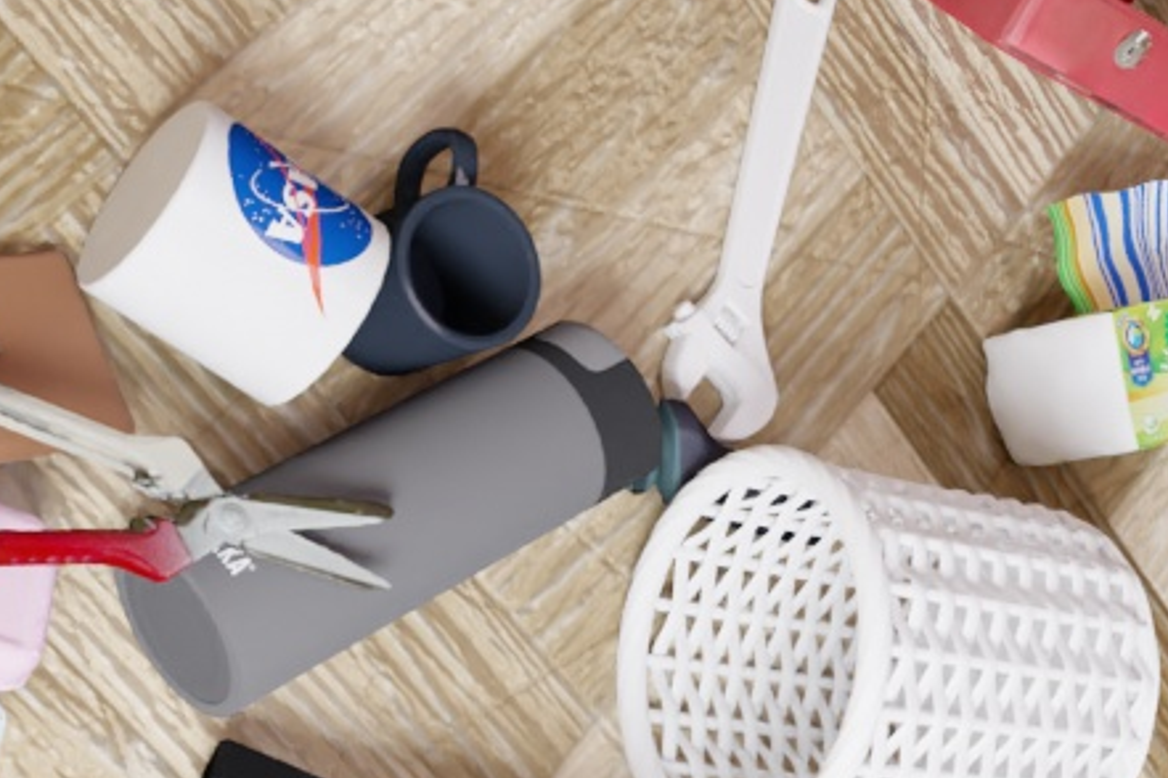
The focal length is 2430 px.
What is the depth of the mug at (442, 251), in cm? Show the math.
Edge pixels: (443, 126), (442, 366)
Actual size ≈ 10.6 cm
Apparent size = √((443 - 442)² + (366 - 126)²) = 240 px
Distance = focal length × actual size / apparent size = 2430 × 10.6 / 240 = 107.3 cm
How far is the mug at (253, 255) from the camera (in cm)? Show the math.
Edge pixels: (117, 180), (355, 337)
Actual size ≈ 11.9 cm
Apparent size = √((355 - 117)² + (337 - 180)²) = 285 px
Distance = focal length × actual size / apparent size = 2430 × 11.9 / 285 = 101.5 cm
